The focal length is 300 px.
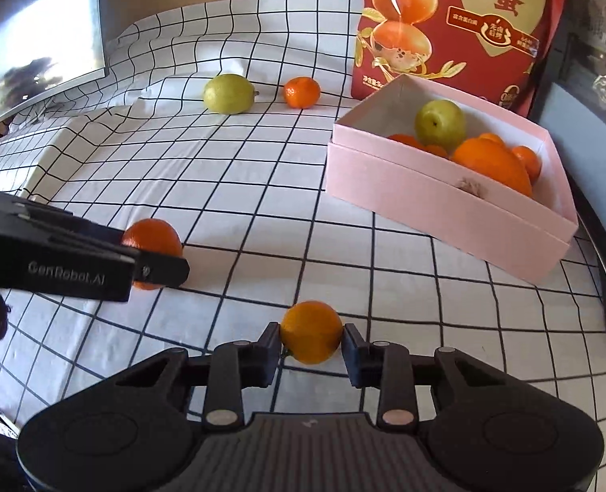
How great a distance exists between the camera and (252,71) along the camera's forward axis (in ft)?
1.24

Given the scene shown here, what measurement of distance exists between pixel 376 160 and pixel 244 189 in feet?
0.39

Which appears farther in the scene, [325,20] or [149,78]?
[149,78]

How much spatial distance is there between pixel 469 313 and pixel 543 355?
7.0 cm

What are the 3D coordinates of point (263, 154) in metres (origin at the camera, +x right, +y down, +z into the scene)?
(-0.041, -0.095, 0.299)

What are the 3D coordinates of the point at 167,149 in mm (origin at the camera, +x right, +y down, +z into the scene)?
(-162, -116, 319)

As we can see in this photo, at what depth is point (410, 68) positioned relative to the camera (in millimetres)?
305

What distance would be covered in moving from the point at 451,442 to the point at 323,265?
0.16 m

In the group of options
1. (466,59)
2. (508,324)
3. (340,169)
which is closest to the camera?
(508,324)

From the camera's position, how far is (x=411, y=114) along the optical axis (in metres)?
0.33

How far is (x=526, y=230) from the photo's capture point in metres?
0.17

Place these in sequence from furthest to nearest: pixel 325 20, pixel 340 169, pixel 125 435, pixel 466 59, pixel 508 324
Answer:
pixel 325 20 > pixel 466 59 > pixel 340 169 > pixel 508 324 > pixel 125 435

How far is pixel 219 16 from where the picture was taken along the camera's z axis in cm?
37.5

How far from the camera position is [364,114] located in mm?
244

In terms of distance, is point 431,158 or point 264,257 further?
point 264,257

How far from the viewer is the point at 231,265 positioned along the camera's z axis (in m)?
0.21

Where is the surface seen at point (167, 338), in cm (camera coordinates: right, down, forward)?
(-8.6, 5.7, 16.9)

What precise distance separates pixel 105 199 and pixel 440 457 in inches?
13.26

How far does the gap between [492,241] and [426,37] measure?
258 millimetres

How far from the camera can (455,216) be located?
19.7cm

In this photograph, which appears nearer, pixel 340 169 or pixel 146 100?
pixel 340 169

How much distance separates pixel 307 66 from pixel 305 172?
0.22 metres

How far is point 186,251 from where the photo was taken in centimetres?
21.6
